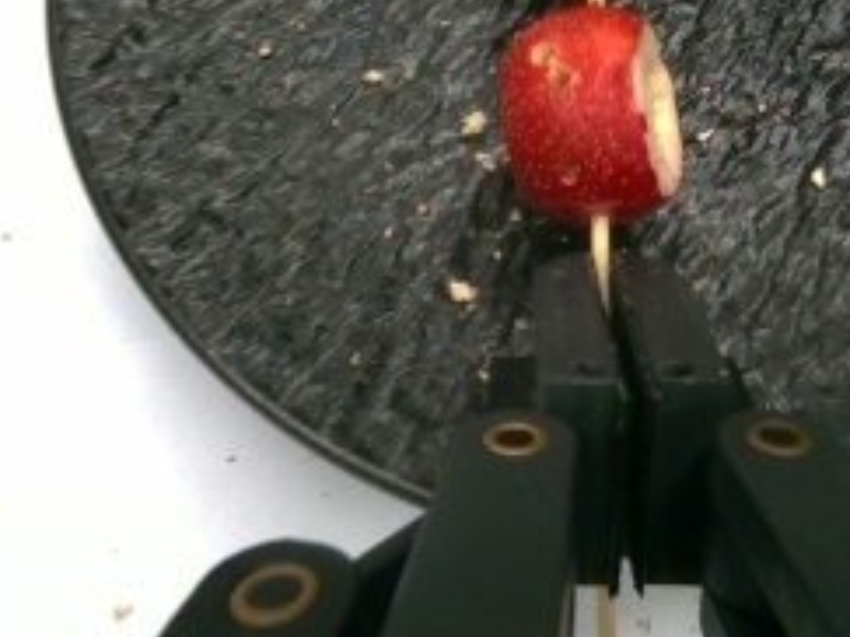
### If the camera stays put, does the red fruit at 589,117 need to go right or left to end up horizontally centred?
left

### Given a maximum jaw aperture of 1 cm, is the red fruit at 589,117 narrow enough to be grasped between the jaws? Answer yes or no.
no

